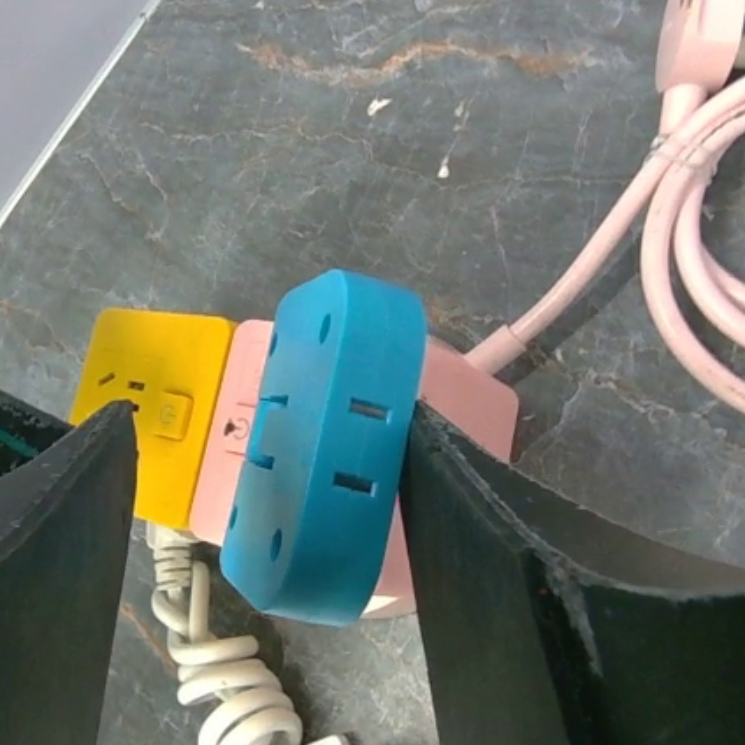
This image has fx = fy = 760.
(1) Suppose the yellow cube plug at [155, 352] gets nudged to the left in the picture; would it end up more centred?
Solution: no
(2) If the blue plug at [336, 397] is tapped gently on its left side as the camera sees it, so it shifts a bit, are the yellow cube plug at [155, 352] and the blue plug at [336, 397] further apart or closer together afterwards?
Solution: further apart
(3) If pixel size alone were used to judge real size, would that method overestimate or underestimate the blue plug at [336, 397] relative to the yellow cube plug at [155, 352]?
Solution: overestimate
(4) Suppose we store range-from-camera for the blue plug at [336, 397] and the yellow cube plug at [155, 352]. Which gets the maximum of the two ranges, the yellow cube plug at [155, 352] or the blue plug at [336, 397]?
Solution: the yellow cube plug
